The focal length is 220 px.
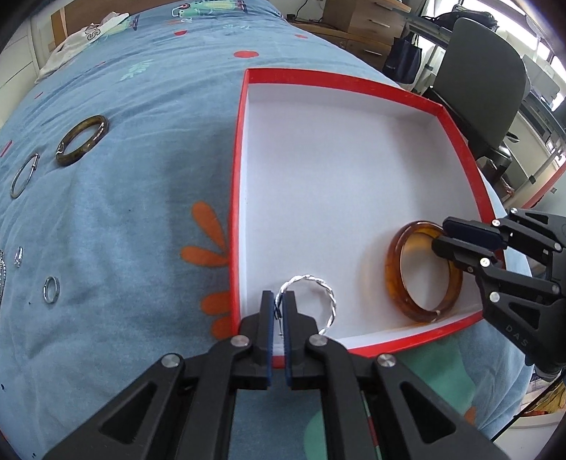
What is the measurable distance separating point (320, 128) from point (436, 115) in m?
0.14

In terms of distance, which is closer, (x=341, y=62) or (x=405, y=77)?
(x=341, y=62)

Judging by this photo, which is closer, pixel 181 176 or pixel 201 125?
pixel 181 176

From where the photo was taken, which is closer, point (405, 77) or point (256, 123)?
point (256, 123)

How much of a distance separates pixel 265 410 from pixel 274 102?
0.23m

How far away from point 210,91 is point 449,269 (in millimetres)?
297

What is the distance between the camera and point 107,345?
0.09 m

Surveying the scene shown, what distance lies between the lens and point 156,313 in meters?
0.10

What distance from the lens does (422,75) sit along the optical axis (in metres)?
1.12

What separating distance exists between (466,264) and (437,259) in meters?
0.03

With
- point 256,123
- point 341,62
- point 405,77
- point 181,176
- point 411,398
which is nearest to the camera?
point 411,398

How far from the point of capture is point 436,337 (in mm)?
92

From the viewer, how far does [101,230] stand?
0.376ft

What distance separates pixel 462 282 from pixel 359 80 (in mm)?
190

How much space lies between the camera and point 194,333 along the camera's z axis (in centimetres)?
10.3

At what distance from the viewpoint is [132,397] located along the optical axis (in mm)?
39

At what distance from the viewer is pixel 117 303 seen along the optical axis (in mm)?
97

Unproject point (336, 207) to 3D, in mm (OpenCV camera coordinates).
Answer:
(36, -15, 147)

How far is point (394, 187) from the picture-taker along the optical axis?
6.24 inches

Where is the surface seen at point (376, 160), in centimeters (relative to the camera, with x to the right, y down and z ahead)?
(7.7, -5.8, 16.7)

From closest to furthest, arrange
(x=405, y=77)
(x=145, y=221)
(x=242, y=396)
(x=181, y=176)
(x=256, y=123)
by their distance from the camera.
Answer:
(x=242, y=396)
(x=145, y=221)
(x=181, y=176)
(x=256, y=123)
(x=405, y=77)

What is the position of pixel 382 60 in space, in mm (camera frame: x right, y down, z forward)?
(767, -1306, 1216)

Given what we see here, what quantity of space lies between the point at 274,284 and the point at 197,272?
0.146ft
